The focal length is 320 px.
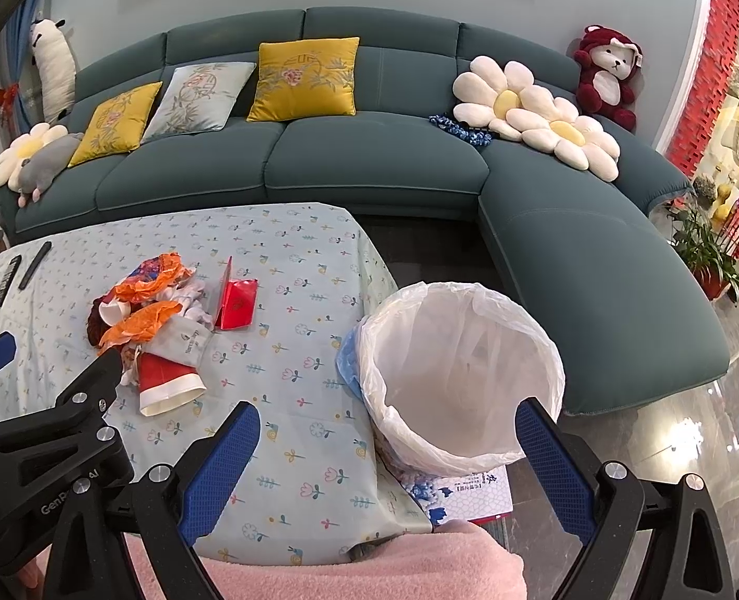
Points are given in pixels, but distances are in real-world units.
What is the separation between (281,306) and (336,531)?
0.952 feet

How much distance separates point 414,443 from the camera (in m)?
0.288

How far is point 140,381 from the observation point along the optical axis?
0.984ft

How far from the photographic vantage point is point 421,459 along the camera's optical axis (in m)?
0.290

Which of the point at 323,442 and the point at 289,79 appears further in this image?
the point at 289,79

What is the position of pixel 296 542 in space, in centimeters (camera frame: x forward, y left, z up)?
(23.9, 7.4, -22.8)

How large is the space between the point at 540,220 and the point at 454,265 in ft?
1.551

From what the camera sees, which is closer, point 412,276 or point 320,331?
point 320,331

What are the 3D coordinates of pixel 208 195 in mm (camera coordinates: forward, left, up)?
(894, 507, 331)

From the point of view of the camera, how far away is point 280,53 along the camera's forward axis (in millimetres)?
1007

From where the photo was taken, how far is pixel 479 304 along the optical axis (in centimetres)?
43.3

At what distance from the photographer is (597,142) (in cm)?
100.5

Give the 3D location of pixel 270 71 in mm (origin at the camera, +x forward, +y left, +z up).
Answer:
(1023, 411, 921)

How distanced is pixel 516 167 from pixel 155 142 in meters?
1.337

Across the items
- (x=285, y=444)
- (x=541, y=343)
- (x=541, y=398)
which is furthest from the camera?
(x=541, y=343)

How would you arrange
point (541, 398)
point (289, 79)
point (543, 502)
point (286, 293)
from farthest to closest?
point (289, 79), point (543, 502), point (286, 293), point (541, 398)

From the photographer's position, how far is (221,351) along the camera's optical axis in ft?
1.236

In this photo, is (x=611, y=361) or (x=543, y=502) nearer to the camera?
(x=611, y=361)

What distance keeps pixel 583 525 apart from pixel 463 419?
1.662 feet

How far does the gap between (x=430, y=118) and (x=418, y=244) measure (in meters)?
0.517

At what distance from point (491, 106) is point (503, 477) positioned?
1387 mm

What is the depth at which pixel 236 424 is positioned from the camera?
9.6cm

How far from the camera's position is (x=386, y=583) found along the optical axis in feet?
0.560
